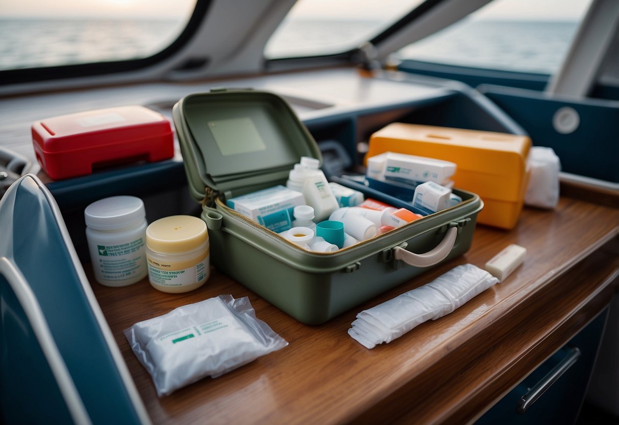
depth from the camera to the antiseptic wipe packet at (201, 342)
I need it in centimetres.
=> 48.0cm
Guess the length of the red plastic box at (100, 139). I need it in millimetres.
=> 156mm
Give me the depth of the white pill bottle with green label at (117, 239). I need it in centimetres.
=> 56.4cm
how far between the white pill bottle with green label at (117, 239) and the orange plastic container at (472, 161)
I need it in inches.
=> 18.2in
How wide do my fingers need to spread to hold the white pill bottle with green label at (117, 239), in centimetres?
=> 6.2cm
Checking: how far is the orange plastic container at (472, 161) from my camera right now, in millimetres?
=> 727mm
